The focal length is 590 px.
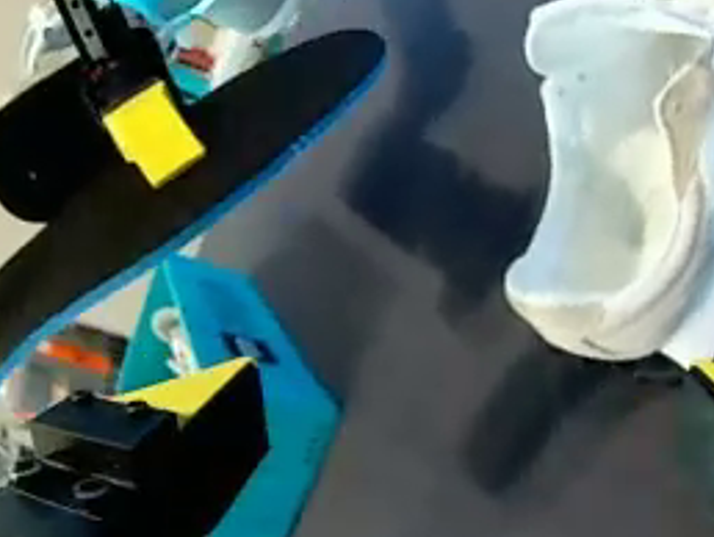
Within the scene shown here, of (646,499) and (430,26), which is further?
(430,26)

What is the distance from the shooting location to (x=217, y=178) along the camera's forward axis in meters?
0.17

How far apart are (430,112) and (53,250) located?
451mm

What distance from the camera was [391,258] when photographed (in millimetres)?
565

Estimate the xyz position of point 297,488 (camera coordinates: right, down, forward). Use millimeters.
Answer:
(-69, 231, 584)

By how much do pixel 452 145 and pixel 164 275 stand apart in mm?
472

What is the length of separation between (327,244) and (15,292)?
1.674 feet

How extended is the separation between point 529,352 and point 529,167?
14.5cm

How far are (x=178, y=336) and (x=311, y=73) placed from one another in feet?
1.89

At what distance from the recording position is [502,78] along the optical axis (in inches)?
19.19

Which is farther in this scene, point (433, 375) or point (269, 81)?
point (433, 375)

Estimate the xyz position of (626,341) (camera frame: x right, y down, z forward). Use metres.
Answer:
(0.124, 0.039, 0.255)

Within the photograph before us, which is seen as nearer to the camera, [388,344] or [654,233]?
[654,233]

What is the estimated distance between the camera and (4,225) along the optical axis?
239.6cm

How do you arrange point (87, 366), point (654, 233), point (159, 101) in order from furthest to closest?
point (87, 366)
point (654, 233)
point (159, 101)

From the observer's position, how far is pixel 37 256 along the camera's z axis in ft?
0.63

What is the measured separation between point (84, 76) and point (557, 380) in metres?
0.33

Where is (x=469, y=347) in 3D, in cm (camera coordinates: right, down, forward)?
(8.5, 6.2, 44.7)

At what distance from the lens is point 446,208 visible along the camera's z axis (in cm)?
50.9

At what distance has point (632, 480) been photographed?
302mm

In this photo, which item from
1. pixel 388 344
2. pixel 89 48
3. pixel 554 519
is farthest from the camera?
pixel 388 344

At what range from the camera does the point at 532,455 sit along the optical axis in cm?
36.9

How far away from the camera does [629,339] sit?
254mm
